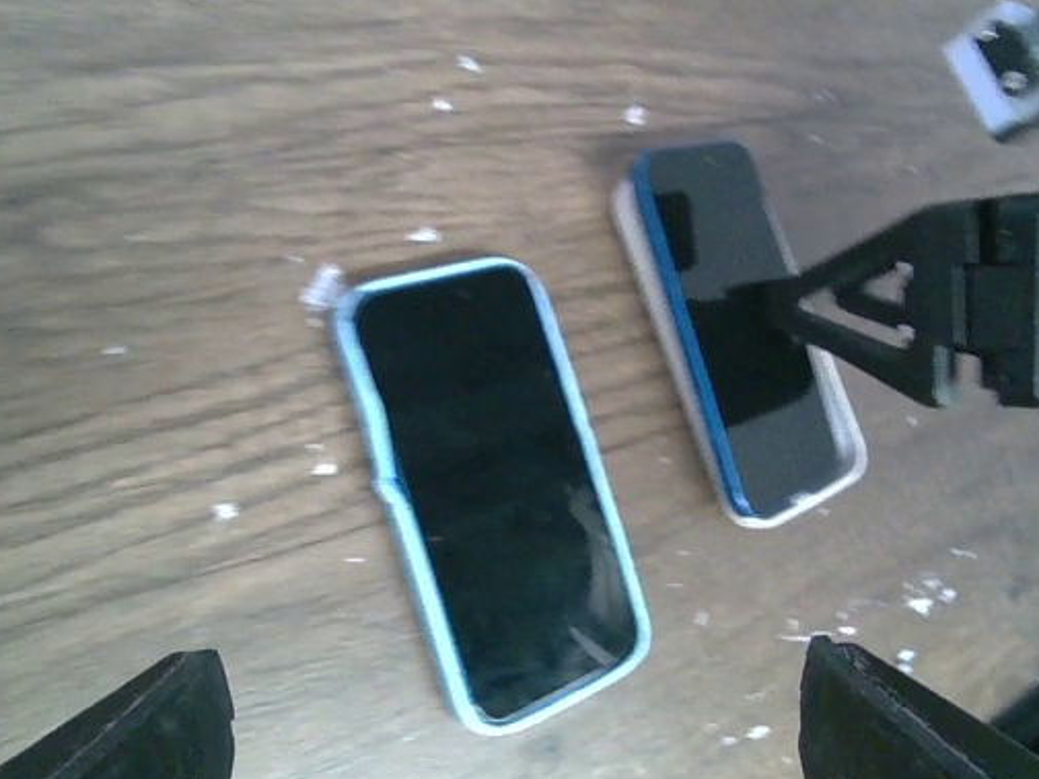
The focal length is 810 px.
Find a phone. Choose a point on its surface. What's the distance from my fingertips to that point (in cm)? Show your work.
Where the fingertips would meet: at (515, 695), depth ≈ 9.5 cm
Phone: at (490, 481), depth ≈ 27.0 cm
Forward = object depth − fingertip depth = 27.0 − 9.5 = 17.5 cm
Right of the fingertips ≈ -0.7 cm
Down from the fingertips ≈ -0.8 cm
Total distance = √(forward² + right² + down²) = √(17.5² + (-0.7)² + (-0.8)²) = 17.5 cm
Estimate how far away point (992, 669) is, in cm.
38.3
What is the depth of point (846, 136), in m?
0.403
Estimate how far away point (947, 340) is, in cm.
25.9
